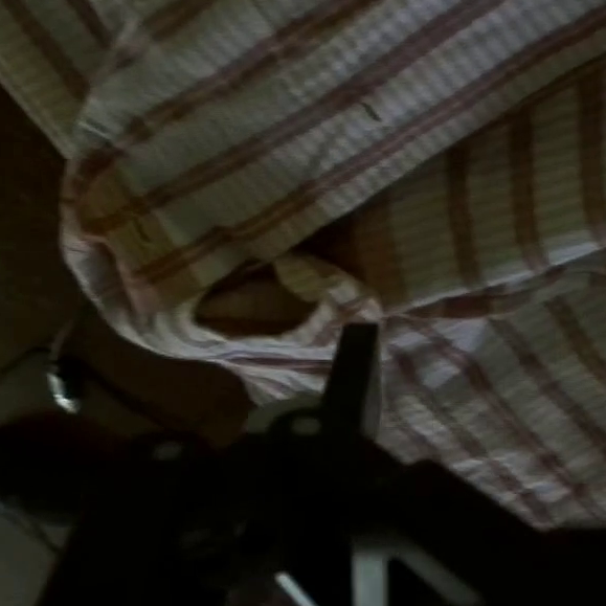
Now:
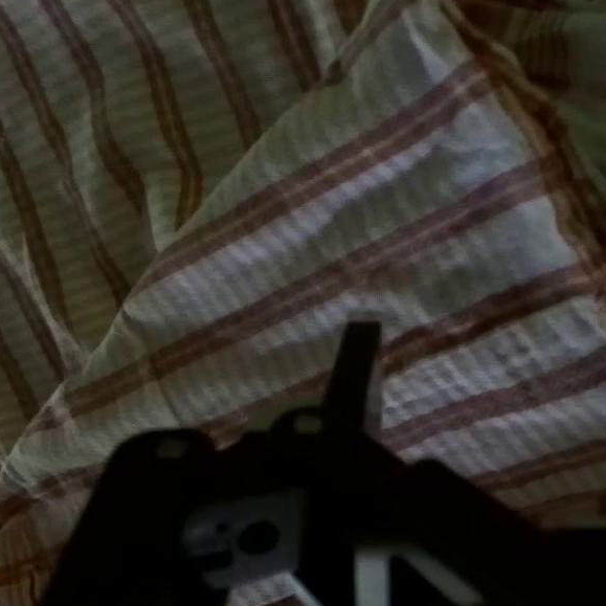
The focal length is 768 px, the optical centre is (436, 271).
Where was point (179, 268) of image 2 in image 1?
out of view
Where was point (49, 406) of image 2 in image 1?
[122, 46]
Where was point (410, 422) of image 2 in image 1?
out of view
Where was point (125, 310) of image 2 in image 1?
out of view
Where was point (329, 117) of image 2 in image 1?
out of view
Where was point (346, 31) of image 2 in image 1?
out of view
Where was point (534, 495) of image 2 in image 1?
[601, 38]
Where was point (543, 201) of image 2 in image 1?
out of view
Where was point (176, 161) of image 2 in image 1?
out of view
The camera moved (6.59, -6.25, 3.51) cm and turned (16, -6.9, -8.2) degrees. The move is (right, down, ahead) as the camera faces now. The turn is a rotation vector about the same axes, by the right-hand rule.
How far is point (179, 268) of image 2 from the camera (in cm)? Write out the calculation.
In image 1: out of view, so can't triangulate
Estimated depth ≈ 24.1 cm
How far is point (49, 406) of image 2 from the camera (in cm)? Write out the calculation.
In image 1: (122, 46)
Lens distortion: small
Corrected for the turn = (122, 46) rotated by (-16, 6.9, 8.2) degrees = (254, 238)
Shift in x = 254 - 49 = 205 px
Pixels from centre = 254 - 436 = -182 px
Depth = (focal length · move right - pixels from centre · move ahead) / shift = (768 · 6.59 - (-182) · 3.51) / 205 = (5061.12 - (-638.82)) / 205 = 5699.94 / 205 = 27.8 cm
